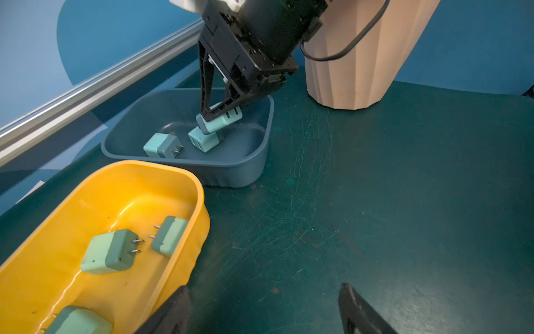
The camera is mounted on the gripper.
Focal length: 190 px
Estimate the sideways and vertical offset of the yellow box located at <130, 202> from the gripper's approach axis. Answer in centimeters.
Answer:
18.5 cm to the left, 5.8 cm down
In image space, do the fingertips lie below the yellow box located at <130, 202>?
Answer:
yes
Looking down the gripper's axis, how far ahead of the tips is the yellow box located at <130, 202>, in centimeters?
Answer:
15.3 cm
